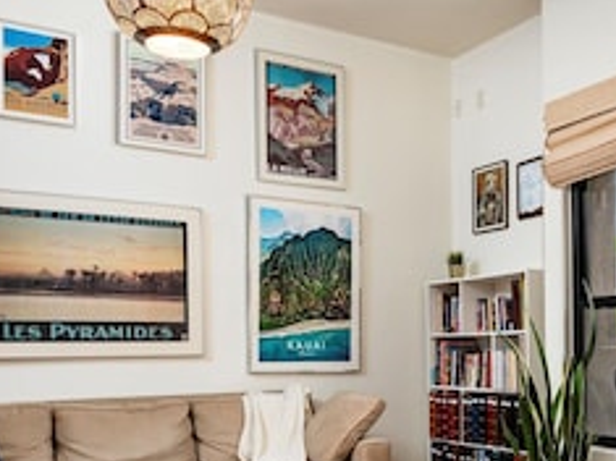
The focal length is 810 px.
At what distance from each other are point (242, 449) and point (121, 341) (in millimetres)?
881

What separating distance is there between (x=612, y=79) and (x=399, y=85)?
6.28ft

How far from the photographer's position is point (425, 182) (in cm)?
554

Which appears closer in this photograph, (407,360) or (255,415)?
(255,415)

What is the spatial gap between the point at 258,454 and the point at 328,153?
1.98 metres

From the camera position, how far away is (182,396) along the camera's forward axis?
4.63 m

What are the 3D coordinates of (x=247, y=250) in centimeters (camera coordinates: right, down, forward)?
(-32, 13, 497)

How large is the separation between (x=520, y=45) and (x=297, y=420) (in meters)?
2.68

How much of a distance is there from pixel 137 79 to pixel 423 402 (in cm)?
259

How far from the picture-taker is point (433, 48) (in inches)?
221

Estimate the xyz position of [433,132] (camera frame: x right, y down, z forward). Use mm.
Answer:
(885, -665, 5639)

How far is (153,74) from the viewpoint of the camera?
4.89m

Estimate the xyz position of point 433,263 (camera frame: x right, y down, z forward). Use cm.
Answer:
(87, 23, 550)

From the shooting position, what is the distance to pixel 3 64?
4.58 metres

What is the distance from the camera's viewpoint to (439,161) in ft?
18.4

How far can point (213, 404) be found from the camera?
4.54m

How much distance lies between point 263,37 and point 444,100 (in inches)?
51.8

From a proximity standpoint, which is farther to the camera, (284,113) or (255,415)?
(284,113)

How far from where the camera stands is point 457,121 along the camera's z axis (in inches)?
223

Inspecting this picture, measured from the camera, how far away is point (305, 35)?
532cm
